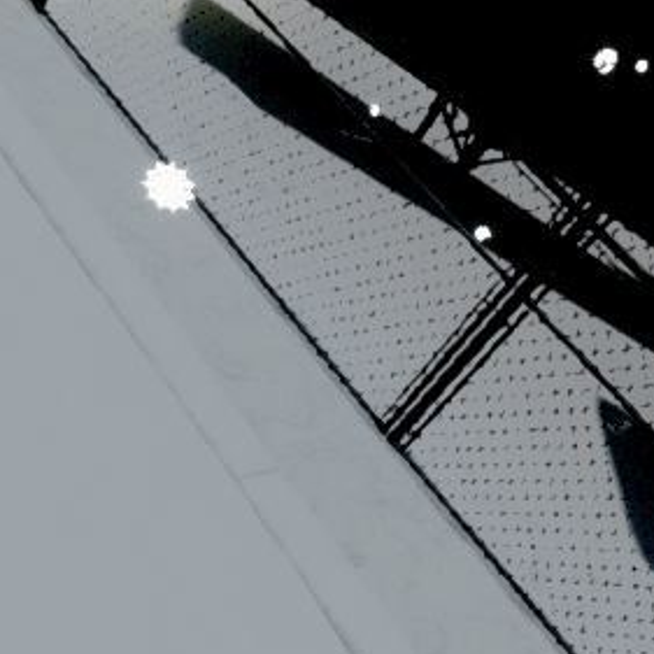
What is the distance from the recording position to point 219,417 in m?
4.13

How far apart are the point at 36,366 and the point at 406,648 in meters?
2.29

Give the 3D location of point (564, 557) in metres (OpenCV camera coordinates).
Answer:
(1.79, 1.73, 5.26)

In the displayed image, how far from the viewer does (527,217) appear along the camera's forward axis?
12548 mm

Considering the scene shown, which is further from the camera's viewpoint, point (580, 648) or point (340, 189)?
point (340, 189)

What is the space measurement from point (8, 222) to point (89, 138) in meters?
1.78

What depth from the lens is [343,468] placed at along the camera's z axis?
15.4 feet

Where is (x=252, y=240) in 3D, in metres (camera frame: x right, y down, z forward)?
(-0.57, -0.65, 6.29)

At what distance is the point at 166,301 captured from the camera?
16.4 ft

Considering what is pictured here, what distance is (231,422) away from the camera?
13.6 ft

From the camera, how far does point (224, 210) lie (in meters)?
6.02

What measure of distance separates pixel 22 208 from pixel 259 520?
7.74 ft

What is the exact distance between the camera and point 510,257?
10424 millimetres

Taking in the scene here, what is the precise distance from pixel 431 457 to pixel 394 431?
390mm

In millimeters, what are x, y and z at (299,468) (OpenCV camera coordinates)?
(-156, 874, 4433)

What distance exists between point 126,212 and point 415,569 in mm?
3202

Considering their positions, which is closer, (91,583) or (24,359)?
(91,583)

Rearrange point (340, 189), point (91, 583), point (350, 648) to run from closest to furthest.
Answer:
point (91, 583), point (350, 648), point (340, 189)

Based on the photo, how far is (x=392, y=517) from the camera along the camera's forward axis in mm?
4562

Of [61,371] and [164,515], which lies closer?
[164,515]

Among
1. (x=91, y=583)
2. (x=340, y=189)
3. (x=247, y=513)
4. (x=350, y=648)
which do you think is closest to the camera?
(x=91, y=583)

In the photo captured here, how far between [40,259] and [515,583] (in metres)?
3.49

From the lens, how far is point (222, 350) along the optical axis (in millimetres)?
4941
